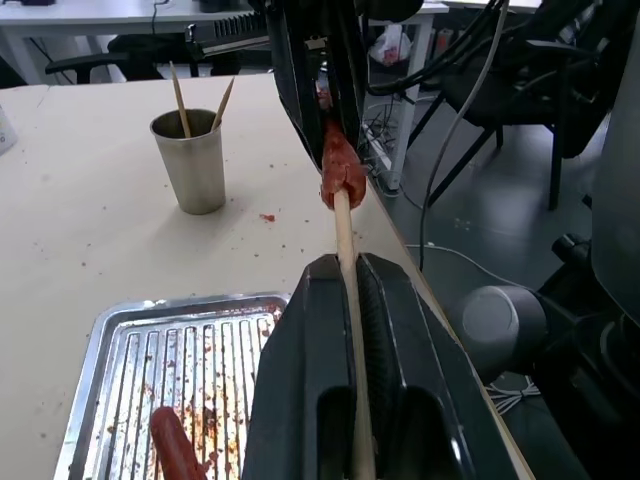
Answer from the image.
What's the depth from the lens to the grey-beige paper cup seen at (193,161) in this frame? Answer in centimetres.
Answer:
That's 36 centimetres.
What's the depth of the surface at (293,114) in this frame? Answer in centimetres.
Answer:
That's 15 centimetres.
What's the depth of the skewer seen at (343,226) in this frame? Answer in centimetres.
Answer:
That's 11 centimetres.
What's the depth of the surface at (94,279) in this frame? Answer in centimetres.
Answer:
That's 33 centimetres.
